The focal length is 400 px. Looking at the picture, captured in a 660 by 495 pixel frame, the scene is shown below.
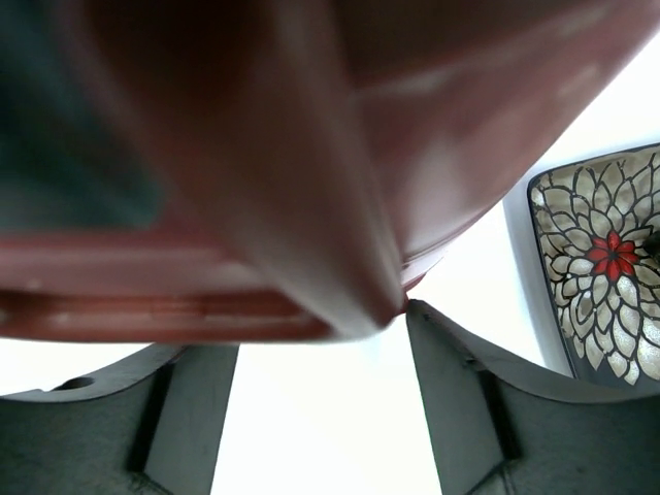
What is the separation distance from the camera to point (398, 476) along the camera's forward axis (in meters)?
0.222

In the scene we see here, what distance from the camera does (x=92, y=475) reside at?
5.7 cm

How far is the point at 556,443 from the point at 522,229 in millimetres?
216

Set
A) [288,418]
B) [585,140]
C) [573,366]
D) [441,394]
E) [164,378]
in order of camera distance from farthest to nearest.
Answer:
[585,140], [288,418], [573,366], [441,394], [164,378]

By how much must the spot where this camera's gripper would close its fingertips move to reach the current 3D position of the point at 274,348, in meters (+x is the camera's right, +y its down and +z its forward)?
(-0.032, 0.039, 0.092)

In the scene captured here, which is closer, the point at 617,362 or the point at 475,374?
the point at 475,374

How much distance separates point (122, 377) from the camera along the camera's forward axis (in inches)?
2.84

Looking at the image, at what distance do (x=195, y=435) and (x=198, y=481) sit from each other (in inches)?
0.47

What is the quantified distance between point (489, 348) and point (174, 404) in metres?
0.069

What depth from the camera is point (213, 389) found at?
0.104 m

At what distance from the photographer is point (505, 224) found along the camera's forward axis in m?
0.249

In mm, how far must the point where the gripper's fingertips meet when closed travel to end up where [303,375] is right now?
104

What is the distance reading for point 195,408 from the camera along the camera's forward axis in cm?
8.9

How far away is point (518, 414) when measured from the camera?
0.059 meters

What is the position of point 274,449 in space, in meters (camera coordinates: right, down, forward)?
(-0.032, 0.113, 0.229)

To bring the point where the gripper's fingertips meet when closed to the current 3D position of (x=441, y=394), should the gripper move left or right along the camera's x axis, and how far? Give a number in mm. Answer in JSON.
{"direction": "right", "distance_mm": 29}

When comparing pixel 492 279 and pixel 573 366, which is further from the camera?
pixel 492 279

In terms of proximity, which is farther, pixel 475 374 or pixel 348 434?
pixel 348 434

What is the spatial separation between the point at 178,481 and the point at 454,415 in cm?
6.0

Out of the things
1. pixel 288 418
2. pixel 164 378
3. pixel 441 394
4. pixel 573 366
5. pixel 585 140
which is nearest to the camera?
pixel 164 378

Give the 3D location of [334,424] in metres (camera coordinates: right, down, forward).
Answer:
(0.002, 0.099, 0.230)

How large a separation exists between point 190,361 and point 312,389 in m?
0.158

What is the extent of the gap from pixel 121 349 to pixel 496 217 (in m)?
0.246

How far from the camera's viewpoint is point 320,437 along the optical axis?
0.229 m

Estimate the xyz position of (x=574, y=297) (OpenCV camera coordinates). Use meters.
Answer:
(0.138, 0.026, 0.226)

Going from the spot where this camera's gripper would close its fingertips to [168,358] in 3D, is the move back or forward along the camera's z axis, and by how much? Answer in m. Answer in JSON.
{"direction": "back", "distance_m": 0.064}

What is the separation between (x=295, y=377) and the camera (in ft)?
0.776
